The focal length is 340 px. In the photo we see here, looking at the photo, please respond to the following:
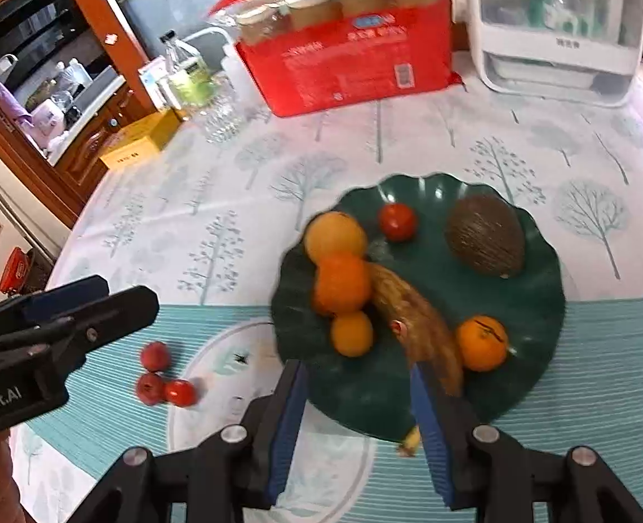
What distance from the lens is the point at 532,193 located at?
0.975 ft

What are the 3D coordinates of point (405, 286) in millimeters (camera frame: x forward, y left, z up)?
(245, -62, -18)

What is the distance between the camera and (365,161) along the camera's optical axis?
0.394 meters

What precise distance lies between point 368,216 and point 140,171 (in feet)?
1.664

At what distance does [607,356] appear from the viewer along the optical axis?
0.193m

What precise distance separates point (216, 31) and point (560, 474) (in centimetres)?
73.3

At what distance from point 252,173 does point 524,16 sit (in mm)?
437

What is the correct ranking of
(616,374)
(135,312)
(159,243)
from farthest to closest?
1. (159,243)
2. (616,374)
3. (135,312)

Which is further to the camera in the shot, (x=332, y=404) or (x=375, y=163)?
(x=375, y=163)

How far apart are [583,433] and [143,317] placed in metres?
0.295

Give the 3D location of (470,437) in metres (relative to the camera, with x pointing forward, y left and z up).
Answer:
(0.071, -0.037, -0.044)

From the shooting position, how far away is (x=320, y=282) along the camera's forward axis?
9.76 inches

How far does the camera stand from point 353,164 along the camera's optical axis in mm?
396

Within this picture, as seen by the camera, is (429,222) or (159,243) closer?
(429,222)

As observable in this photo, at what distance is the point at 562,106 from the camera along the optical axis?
1.165 feet

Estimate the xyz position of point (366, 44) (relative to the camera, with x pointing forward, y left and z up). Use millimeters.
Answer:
(378, -51, 286)

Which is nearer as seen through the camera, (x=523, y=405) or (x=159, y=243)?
(x=523, y=405)

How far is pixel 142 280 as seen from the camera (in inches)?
16.09

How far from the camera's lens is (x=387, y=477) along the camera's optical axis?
208 millimetres

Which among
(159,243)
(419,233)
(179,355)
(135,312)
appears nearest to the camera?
(135,312)

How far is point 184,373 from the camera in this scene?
0.311 m

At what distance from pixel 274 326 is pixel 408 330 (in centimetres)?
11.3

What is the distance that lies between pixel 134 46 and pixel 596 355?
93.4 centimetres
